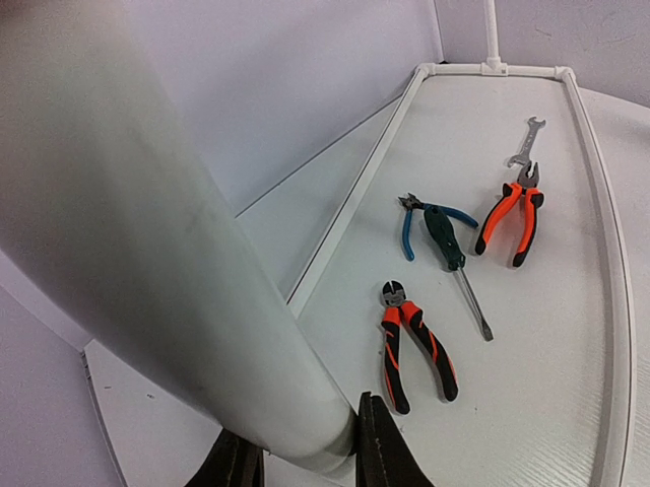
deeper object, the spot at pixel [59, 61] vs the spot at pixel [466, 207]	The spot at pixel [466, 207].
distance camera to the spot at pixel [567, 214]	38.9 centimetres.
measured depth of the spot at pixel [415, 129]	63.8 centimetres.
the spot at pixel [275, 446] z-depth	7.3 centimetres.
distance from camera to the spot at pixel [301, 193]	60.0 centimetres.
the spot at pixel [290, 273] range from camera	47.6 centimetres.
